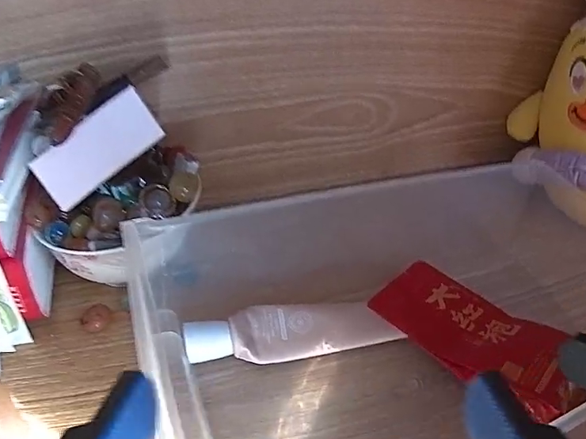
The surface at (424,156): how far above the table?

Its height is 1.6 cm.

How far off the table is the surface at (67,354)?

It's 0.0 cm up.

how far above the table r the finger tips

The drop is 9.8 cm.

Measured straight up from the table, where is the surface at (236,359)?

It's 0.0 cm up.

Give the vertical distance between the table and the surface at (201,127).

Its height is 6.4 cm.

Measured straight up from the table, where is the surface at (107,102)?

Its height is 11.7 cm.

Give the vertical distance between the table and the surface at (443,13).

Its height is 14.2 cm.

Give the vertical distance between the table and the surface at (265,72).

It's 9.9 cm up.

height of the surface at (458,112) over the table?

Its height is 5.6 cm.

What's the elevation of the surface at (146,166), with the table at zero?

Its height is 6.5 cm.

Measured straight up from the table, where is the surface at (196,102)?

Its height is 8.3 cm.

